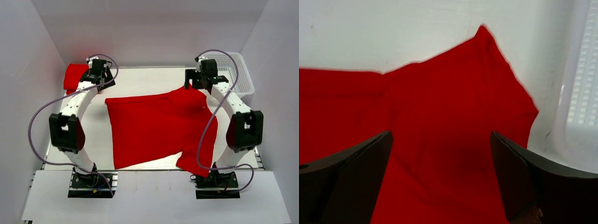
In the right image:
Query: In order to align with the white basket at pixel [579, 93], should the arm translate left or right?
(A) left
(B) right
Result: (B)
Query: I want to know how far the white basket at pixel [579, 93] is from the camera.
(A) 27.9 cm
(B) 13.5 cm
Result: (A)
